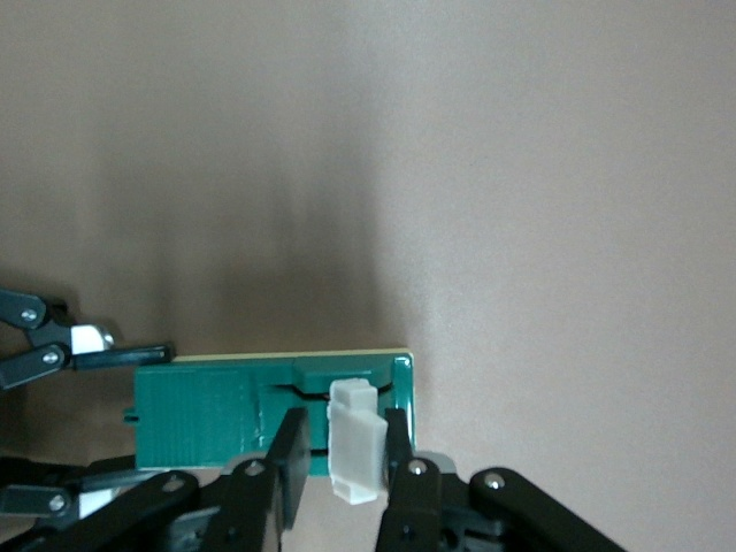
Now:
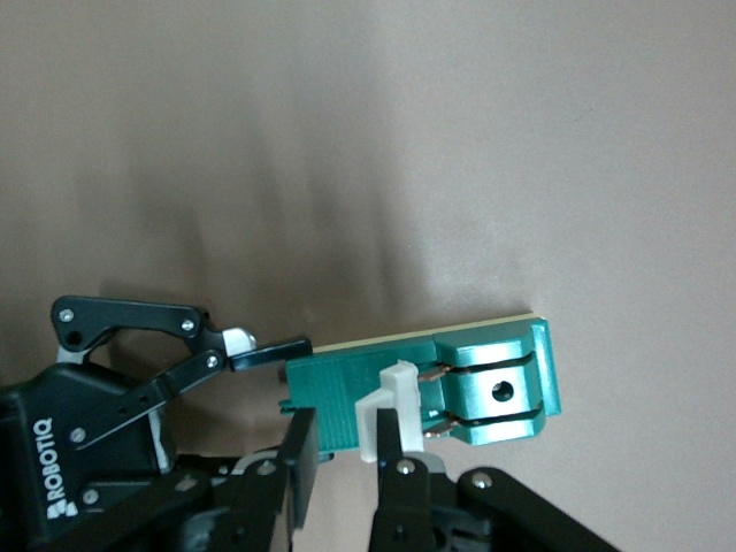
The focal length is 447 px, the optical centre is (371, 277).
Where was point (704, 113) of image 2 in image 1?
[588, 177]
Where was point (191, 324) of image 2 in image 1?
[33, 315]
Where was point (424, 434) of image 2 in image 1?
hidden
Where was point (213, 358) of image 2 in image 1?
[53, 354]
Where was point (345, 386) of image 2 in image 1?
[194, 401]
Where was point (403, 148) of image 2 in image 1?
[299, 166]
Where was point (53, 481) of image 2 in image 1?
out of view
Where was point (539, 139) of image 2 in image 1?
[434, 178]
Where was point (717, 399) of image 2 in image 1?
[573, 453]
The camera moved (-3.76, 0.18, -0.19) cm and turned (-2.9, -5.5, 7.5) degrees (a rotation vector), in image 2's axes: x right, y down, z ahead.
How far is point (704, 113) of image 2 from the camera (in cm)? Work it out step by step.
Same point in image 1: (588, 177)
Lens distortion: small
Without the rotation = (588, 177) rotated by (2.9, 5.5, -7.5) degrees = (630, 115)
Disparity in x = 630 − 704 = -74 px
Pixels from centre = 630 − 371 = 259 px
Depth = (focal length × move right − pixels from centre × move ahead) ÷ disparity = (447 × (-3.76) − 259 × (-0.19)) ÷ (-74) = (-1680.72 − (-49.21)) ÷ (-74) = -1631.51 ÷ (-74) = 22.0 cm
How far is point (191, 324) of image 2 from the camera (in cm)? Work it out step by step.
Same point in image 1: (33, 315)
Lens distortion: small
Without the rotation = (33, 315) rotated by (2.9, 5.5, -7.5) degrees = (103, 329)
Disparity in x = 103 − 191 = -88 px
Pixels from centre = 103 − 371 = -268 px
Depth = (focal length × move right − pixels from centre × move ahead) ÷ disparity = (447 × (-3.76) − (-268) × (-0.19)) ÷ (-88) = (-1680.72 − 50.92) ÷ (-88) = -1731.64 ÷ (-88) = 19.7 cm
